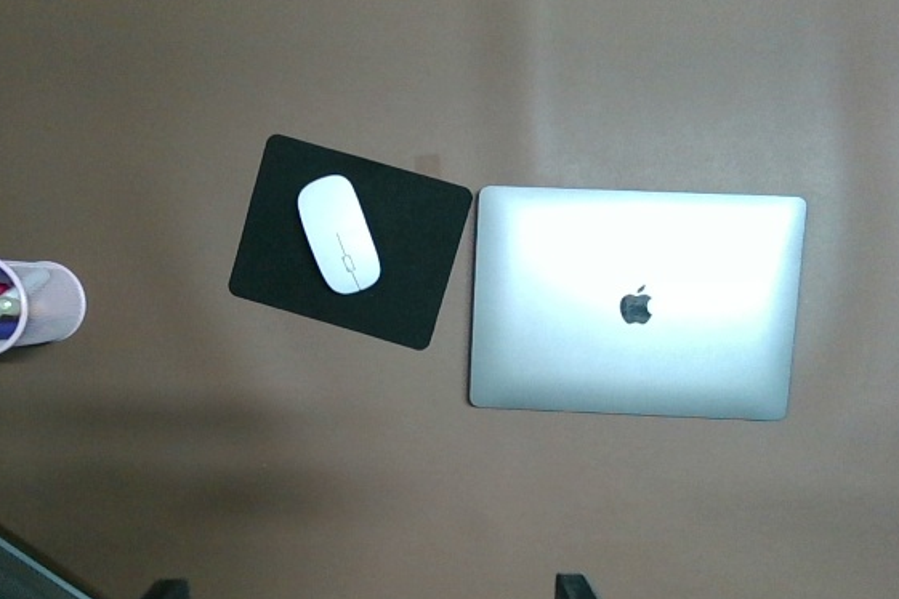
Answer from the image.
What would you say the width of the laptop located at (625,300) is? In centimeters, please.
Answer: 20.9 cm
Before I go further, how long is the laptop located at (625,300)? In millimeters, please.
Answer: 300 mm
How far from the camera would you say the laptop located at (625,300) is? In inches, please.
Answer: 23.1 in
